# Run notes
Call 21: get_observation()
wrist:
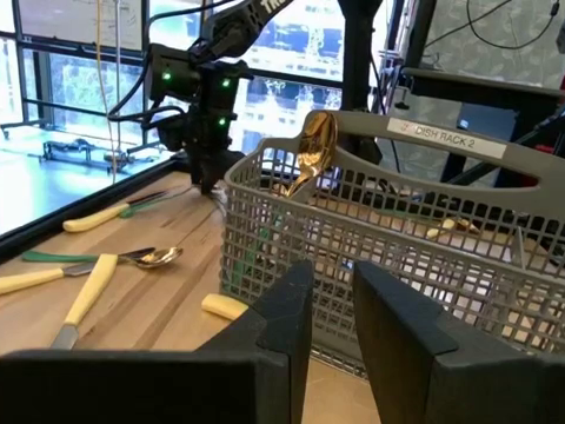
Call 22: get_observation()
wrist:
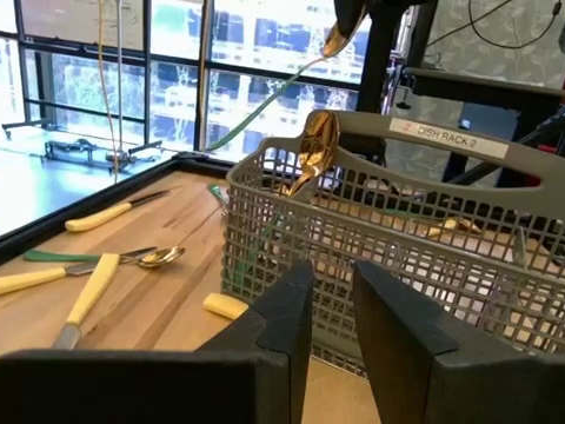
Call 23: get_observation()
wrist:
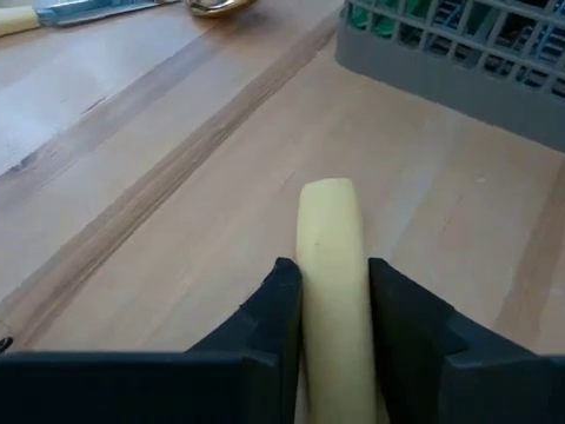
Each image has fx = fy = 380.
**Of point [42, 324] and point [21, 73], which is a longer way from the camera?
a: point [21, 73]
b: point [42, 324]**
a

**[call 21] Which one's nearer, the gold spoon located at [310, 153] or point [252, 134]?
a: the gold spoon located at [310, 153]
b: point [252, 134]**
a

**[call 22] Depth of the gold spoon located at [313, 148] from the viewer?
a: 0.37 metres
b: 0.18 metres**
a

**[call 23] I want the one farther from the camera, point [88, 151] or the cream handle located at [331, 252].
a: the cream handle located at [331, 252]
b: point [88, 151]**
b

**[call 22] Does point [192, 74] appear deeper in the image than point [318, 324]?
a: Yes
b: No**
a

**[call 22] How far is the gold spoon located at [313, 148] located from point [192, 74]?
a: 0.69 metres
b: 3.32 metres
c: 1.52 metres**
b

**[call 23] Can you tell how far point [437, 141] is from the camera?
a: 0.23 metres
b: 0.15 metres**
b

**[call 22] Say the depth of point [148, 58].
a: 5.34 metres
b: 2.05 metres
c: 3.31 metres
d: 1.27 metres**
c

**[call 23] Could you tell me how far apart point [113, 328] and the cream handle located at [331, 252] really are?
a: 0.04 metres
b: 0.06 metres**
b

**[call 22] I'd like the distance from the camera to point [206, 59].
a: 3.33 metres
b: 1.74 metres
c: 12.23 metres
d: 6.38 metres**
a

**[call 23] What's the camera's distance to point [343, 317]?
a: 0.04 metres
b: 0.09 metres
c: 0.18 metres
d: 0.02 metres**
b

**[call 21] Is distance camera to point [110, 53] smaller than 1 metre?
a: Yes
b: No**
b

